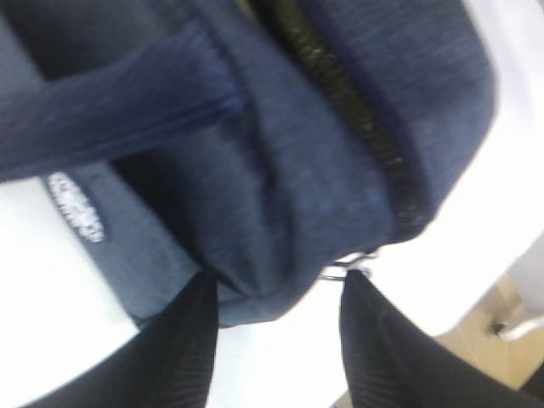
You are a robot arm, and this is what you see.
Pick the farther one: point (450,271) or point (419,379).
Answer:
Point (450,271) is further away.
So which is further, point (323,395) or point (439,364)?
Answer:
point (323,395)
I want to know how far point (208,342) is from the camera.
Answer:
10 cm from the camera.
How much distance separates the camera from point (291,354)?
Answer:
About 25 cm from the camera.
